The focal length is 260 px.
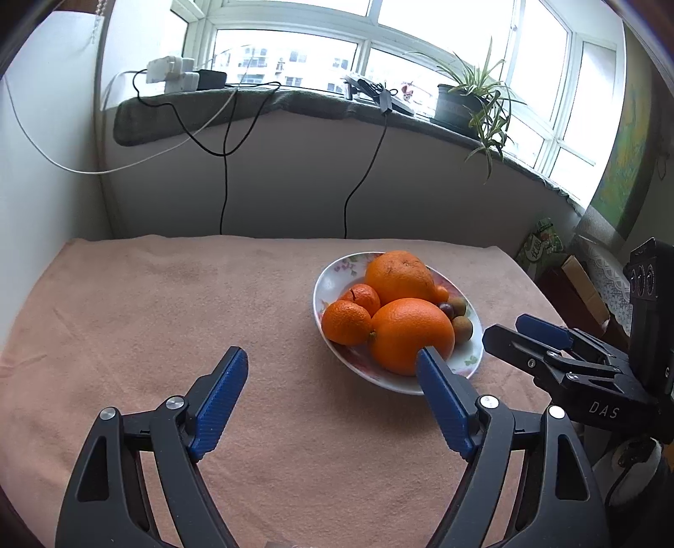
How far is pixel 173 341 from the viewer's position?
196 mm

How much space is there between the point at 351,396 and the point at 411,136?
45.1cm

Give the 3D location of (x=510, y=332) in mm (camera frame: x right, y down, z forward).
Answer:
(106, 31, 124)

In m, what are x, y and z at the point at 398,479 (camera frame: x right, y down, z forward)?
(0.048, 0.144, 0.141)

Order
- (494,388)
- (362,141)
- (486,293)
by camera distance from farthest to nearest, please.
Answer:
(362,141)
(486,293)
(494,388)

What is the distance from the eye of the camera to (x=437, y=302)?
0.26 metres

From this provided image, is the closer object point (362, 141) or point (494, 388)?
point (494, 388)

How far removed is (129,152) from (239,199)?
23.7 centimetres

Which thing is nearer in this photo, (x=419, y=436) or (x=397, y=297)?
(x=419, y=436)

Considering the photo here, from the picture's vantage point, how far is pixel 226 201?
41.3cm

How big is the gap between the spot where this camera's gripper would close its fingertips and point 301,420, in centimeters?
8.3

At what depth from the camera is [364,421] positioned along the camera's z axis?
177 millimetres

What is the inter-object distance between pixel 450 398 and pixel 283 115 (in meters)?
0.42

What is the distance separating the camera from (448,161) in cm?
46.9

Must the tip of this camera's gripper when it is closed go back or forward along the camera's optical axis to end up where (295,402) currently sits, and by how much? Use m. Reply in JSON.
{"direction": "forward", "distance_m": 0.052}

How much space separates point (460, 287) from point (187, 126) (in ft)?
1.60

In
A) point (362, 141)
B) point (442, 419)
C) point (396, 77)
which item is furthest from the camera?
point (396, 77)

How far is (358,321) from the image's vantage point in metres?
0.18

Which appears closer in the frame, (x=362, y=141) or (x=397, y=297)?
(x=397, y=297)

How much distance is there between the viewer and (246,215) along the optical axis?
44.3 cm

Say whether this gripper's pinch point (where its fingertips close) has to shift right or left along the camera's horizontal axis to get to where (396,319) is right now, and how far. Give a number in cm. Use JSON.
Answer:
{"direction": "right", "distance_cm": 4.7}

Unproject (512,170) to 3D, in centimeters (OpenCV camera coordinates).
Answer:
(47.2, -28.9, 51.2)

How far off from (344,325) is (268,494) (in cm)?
13.2

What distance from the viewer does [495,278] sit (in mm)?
379

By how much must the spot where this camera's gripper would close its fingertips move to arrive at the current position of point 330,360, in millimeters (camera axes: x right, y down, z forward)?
(-1, 35, 87)

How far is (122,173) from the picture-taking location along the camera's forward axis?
0.33 metres

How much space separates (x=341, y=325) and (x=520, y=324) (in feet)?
0.54
